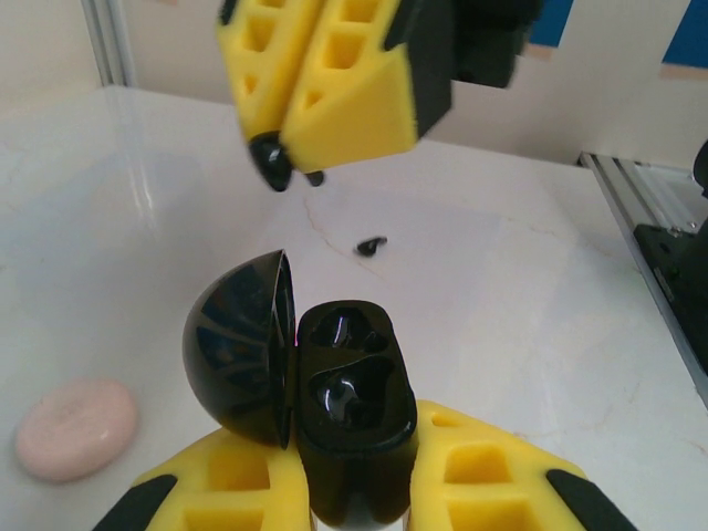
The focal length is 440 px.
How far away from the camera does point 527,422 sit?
0.245m

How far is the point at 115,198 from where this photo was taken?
399mm

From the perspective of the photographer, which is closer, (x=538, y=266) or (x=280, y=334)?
(x=280, y=334)

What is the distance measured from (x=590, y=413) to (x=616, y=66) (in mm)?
486

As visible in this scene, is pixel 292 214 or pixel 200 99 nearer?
pixel 292 214

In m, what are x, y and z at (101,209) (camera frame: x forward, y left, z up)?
(0.381, 0.224, 0.049)

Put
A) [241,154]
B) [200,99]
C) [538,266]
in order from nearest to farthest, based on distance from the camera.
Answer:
1. [538,266]
2. [241,154]
3. [200,99]

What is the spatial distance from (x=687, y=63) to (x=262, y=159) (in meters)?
0.636

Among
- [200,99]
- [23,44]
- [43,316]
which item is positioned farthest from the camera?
[200,99]

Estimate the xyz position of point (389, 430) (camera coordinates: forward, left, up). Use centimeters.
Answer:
(6.5, -0.5, -2.5)

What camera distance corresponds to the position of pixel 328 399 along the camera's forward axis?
76mm

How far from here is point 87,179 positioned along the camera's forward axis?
1.385 feet

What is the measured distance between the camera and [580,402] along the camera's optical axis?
0.259 meters

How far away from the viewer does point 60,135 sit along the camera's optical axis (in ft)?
1.637

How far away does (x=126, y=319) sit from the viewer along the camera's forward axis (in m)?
0.280

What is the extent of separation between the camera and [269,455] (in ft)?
0.216

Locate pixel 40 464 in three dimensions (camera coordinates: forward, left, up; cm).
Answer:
(18.7, 13.6, -8.6)

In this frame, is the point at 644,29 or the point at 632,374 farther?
the point at 644,29

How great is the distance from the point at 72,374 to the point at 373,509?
23.8cm

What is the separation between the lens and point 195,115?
589 mm

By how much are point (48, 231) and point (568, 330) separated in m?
0.409

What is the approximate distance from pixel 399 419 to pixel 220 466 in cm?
2.9

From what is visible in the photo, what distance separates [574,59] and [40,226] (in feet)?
2.032
